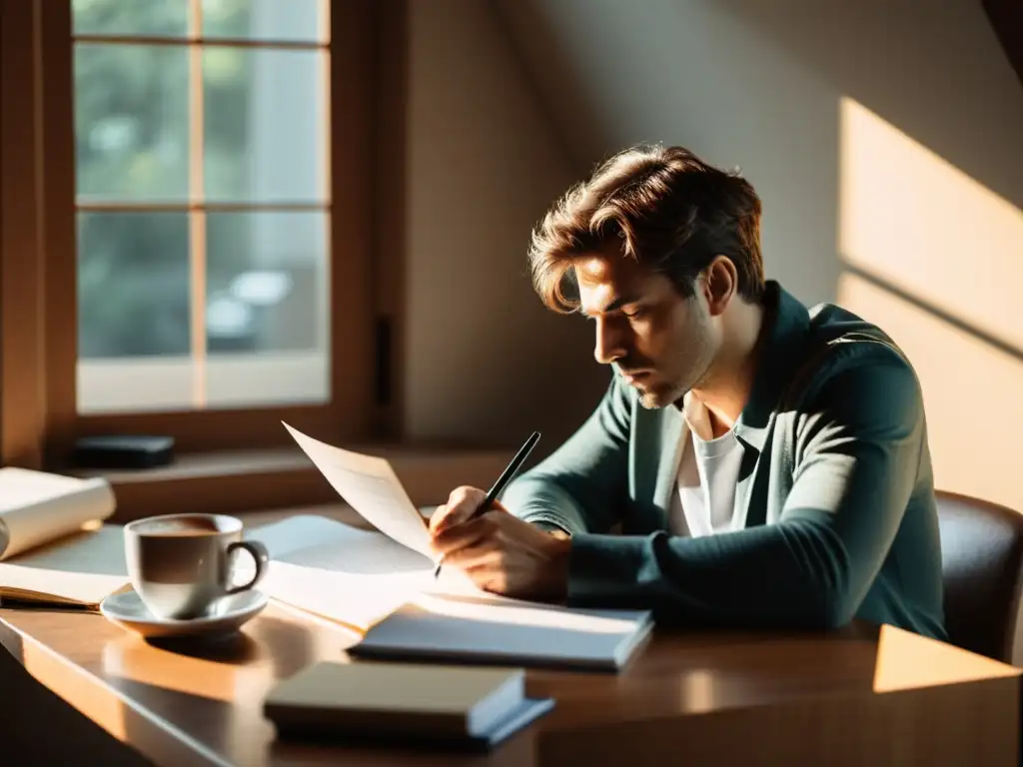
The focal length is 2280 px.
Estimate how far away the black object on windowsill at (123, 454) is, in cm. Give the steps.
Endpoints: (73, 451), (174, 451)
True span ~ 13.8 cm
Apparent span = 174 - 73 = 101 px
Depth = focal length * true span / apparent span = 2280 * 13.8 / 101 = 311.5 cm
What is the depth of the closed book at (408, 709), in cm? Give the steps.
Endpoints: (266, 698), (551, 709)
True span ~ 22.4 cm
Apparent span = sqrt((551 - 266)**2 + (709 - 698)**2) = 285 px
Depth = focal length * true span / apparent span = 2280 * 22.4 / 285 = 179.2 cm
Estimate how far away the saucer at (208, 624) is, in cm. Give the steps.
Endpoints: (99, 609), (266, 606)
True span ~ 15.0 cm
Apparent span = sqrt((266 - 99)**2 + (609 - 606)**2) = 167 px
Depth = focal length * true span / apparent span = 2280 * 15.0 / 167 = 204.8 cm
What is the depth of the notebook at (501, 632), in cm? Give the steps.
Endpoints: (371, 626), (646, 640)
True span ~ 24.1 cm
Apparent span = sqrt((646 - 371)**2 + (640 - 626)**2) = 275 px
Depth = focal length * true span / apparent span = 2280 * 24.1 / 275 = 199.8 cm
